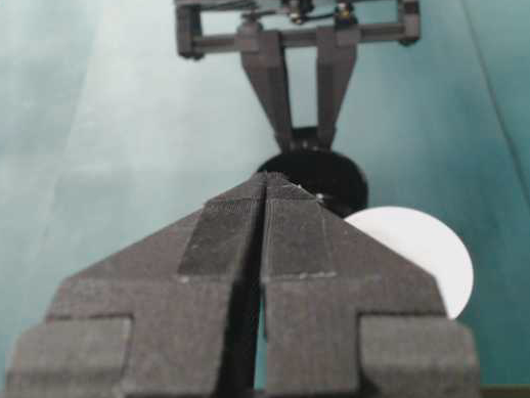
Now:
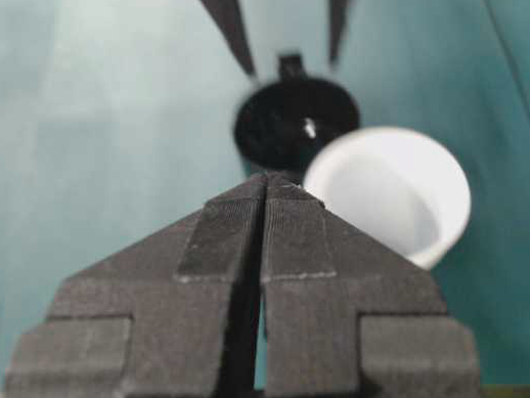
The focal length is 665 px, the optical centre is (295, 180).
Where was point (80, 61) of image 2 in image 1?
[104, 123]
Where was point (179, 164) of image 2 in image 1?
hidden
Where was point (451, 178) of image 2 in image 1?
[457, 254]
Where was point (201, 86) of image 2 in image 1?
[218, 154]
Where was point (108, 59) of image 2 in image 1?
[131, 123]
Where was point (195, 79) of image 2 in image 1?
[213, 147]
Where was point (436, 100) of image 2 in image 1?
[441, 183]
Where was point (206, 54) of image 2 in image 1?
[225, 125]
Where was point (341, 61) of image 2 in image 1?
[352, 141]
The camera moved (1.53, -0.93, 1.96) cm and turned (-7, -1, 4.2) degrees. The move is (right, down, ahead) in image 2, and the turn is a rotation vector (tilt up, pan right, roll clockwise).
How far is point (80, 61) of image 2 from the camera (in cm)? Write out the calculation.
Match in image 1: (104, 123)
Lens distortion: small
Corrected for the turn = (104, 123) rotated by (7, 1, -4.2) degrees = (107, 54)
Shift in x = 107 - 80 = 27 px
Pixels from centre = 107 - 295 = -188 px
Depth = (focal length * move right - pixels from centre * move ahead) / shift = (665 * 1.53 - (-188) * 1.96) / 27 = (1017.45 - (-368.48)) / 27 = 1385.93 / 27 = 51.3 cm
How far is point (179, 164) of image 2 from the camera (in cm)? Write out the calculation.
Match in image 1: hidden, so can't triangulate
Depth by eye ~ 44.2 cm
